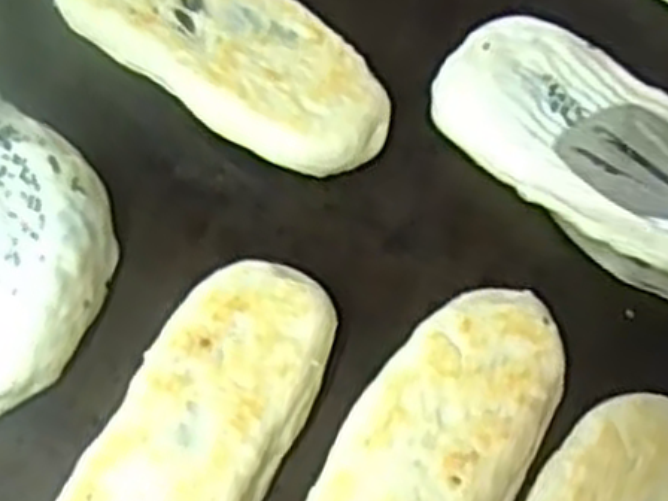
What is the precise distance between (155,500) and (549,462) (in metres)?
0.134

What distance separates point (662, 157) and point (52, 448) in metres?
0.244

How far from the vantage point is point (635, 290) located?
0.422m

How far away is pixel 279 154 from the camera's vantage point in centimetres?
42.5

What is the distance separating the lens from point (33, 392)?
391mm

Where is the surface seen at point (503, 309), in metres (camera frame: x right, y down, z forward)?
(0.058, 0.021, 0.392)

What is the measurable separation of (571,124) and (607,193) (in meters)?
0.041

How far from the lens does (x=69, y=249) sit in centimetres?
39.0

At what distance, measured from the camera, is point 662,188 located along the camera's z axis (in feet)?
1.311

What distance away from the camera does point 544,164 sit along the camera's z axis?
1.374 ft

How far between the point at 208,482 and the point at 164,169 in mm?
132

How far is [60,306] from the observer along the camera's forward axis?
386 millimetres

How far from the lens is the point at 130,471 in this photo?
1.198 ft

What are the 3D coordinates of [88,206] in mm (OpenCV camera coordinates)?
(-90, -16, 401)

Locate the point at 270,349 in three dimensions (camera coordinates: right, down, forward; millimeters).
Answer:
(-22, 34, 383)

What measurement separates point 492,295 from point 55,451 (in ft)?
0.543

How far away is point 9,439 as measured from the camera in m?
0.392
